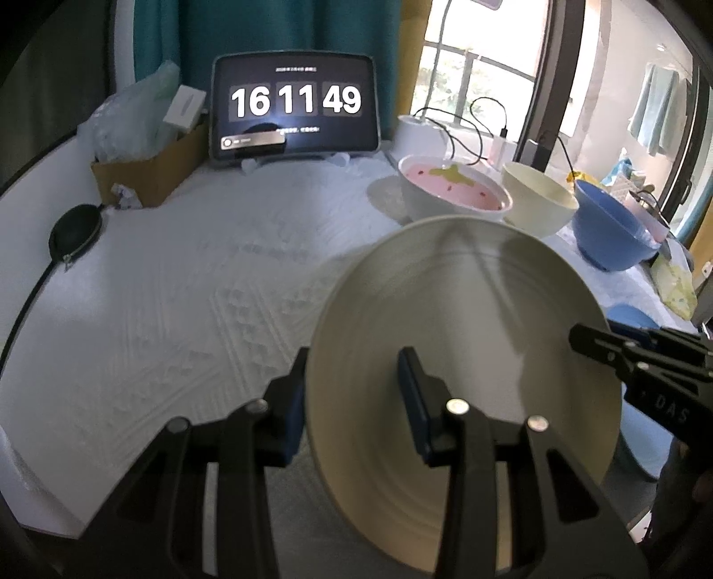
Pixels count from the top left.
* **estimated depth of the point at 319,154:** 358mm.
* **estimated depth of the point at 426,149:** 376mm.
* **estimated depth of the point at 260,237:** 235mm.
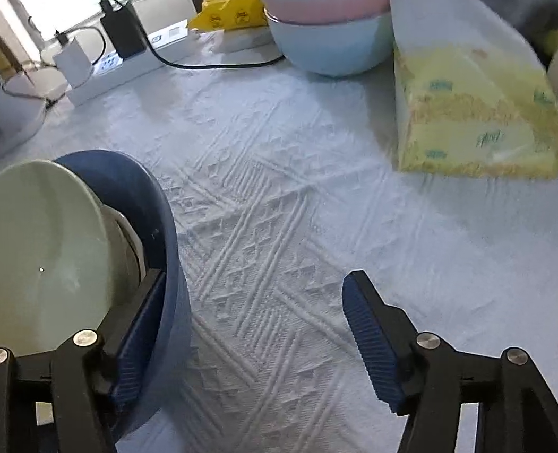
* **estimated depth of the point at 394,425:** 128mm.
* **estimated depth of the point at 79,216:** 121mm.
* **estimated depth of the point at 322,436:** 133mm.
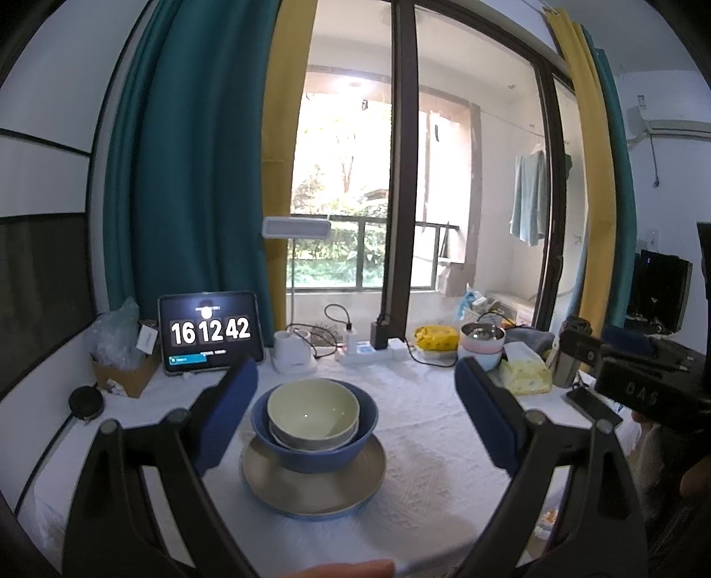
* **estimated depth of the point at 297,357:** 634mm.
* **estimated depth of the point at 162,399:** 411mm.
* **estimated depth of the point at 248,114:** 475mm.
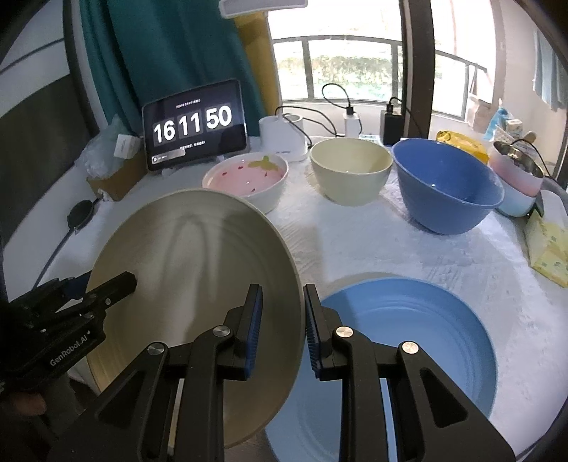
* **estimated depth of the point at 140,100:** 444mm.
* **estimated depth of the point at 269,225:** 133mm.
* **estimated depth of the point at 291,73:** 1541mm.
